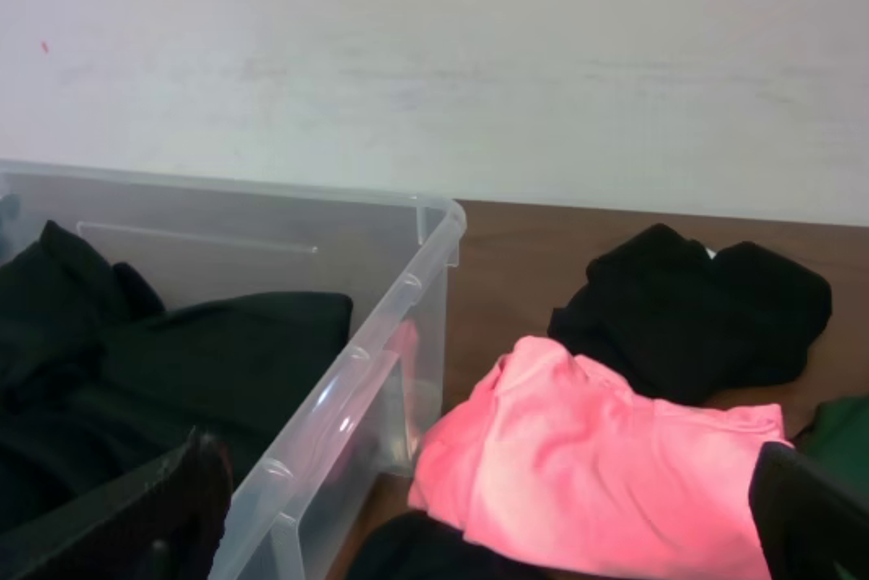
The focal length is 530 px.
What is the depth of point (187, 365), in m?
0.289
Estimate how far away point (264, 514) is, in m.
0.146
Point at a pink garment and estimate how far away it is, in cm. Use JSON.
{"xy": [586, 476], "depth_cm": 23.5}
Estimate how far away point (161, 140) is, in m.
0.674
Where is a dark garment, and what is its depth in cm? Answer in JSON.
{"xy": [698, 323], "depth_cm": 34.6}
